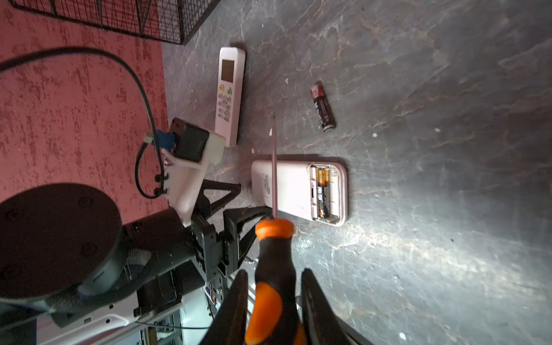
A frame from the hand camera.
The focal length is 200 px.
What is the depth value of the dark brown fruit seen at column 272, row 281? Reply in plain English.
I can't tell, because I don't see any dark brown fruit.
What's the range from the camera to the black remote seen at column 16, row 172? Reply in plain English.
The camera can't see the black remote from here.
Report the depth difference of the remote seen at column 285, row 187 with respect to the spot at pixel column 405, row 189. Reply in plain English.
Roughly 2.8 inches farther from the camera.
